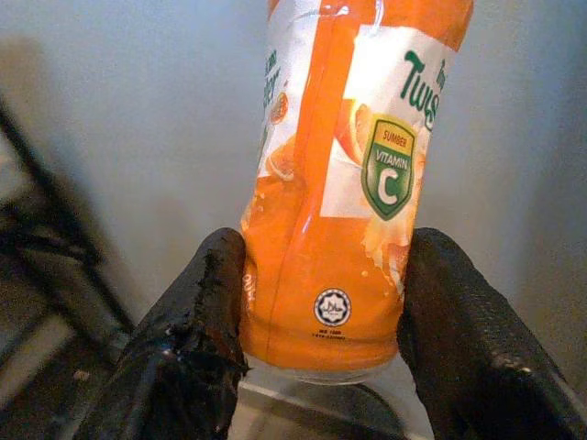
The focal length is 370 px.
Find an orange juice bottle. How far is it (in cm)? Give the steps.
Position in the image: (358, 68)
Opposite edges: (257, 174), (418, 194)
Size in the image = √((418 − 257)² + (194 − 174)²) = 162 px
Physical size ≈ 3.7 cm
Depth = focal length × physical size / size in the image = 370 × 3.7 / 162 = 8.5 cm
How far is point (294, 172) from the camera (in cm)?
8.1
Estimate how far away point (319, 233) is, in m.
0.080
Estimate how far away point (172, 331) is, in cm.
6.2
